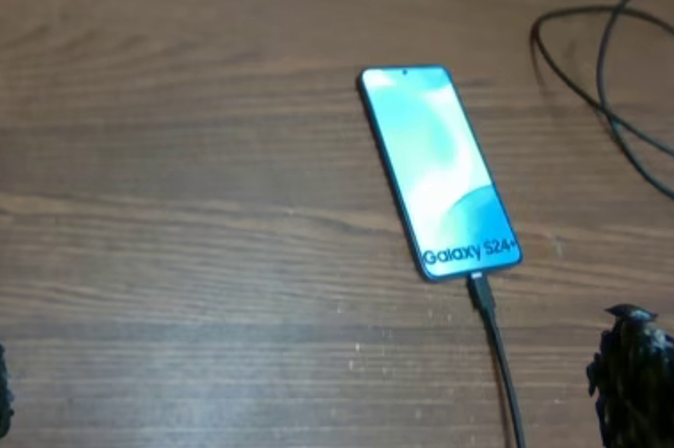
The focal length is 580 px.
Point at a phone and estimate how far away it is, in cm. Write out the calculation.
Location: (450, 205)
Edge pixels: (403, 67), (474, 271)
Size in pixels = √((474 - 403)² + (271 - 67)²) = 216 px
Physical size ≈ 15.5 cm
Distance = focal length · physical size / size in pixels = 580 · 15.5 / 216 = 41.6 cm
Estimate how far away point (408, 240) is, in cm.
37.2
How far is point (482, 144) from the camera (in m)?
0.428
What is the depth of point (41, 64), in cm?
36.4
